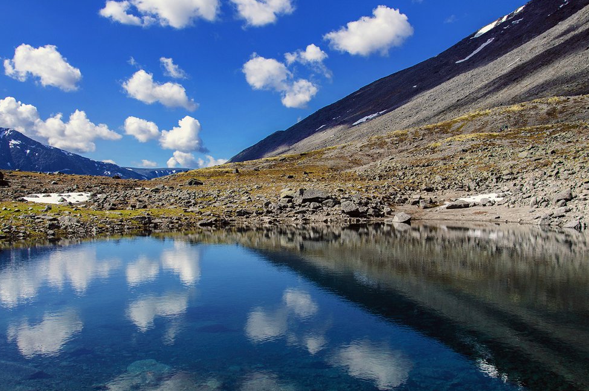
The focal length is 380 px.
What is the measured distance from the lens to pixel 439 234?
41503 millimetres

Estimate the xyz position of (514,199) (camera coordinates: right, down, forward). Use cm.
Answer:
(3081, 55, 5506)

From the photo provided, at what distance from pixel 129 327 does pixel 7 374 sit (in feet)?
15.1

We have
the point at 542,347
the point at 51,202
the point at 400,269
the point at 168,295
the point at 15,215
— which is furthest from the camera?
the point at 51,202

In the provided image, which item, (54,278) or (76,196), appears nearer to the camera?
(54,278)

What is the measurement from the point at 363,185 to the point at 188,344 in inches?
2575

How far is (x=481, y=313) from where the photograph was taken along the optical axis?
17.2m

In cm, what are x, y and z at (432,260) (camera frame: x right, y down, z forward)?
(1002, 476, 2825)

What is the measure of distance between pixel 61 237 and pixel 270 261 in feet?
82.5

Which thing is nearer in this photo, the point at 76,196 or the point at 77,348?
the point at 77,348

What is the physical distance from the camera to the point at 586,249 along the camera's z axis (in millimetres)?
30518

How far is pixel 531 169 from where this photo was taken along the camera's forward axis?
2516 inches

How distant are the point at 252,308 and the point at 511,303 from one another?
40.4ft

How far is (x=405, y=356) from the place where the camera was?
515 inches

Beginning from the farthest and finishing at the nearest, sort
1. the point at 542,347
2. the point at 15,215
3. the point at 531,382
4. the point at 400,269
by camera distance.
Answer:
the point at 15,215
the point at 400,269
the point at 542,347
the point at 531,382

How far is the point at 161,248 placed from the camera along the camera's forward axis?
35.3 metres

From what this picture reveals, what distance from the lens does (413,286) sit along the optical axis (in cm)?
2181

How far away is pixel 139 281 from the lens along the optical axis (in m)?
23.4

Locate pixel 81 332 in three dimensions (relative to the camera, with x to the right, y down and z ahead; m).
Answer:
(-8.67, 5.58, 15.21)

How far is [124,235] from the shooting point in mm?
43383

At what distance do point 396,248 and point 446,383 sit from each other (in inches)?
889

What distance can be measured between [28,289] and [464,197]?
193ft
